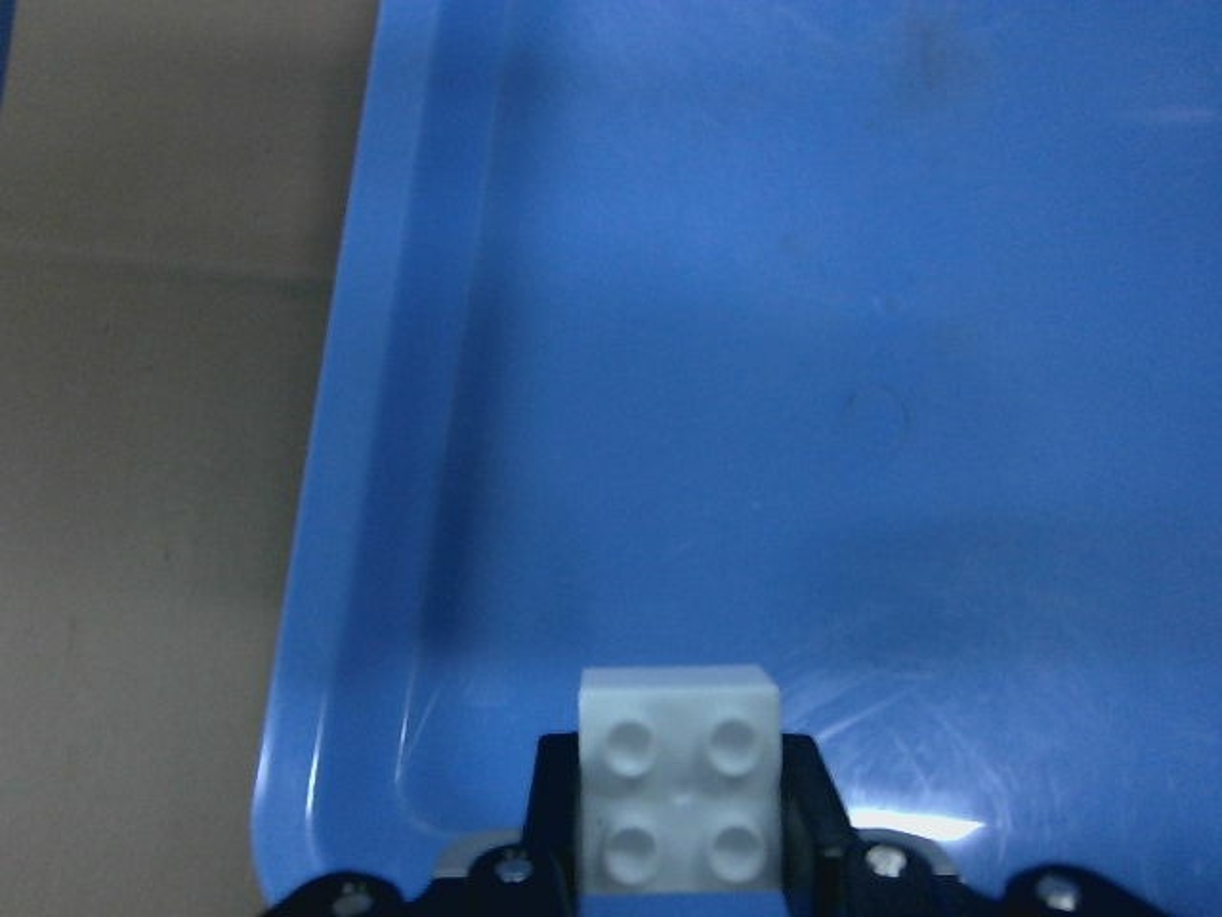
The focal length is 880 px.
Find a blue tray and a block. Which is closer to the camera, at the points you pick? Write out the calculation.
Blue tray: at (778, 335), depth ≈ 22.3 cm
Block: at (680, 744), depth ≈ 13.9 cm
Comparison: 13.9 < 22.3
Closer to the camera: block
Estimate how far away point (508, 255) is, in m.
0.223
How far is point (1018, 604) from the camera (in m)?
0.221
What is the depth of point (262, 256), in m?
0.222
